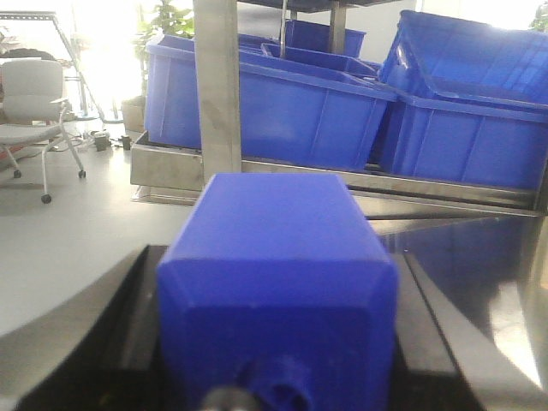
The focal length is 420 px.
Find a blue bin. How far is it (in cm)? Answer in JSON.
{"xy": [278, 306], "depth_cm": 7.1}
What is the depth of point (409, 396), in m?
0.073
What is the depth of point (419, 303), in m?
0.090
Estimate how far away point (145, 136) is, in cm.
74.5
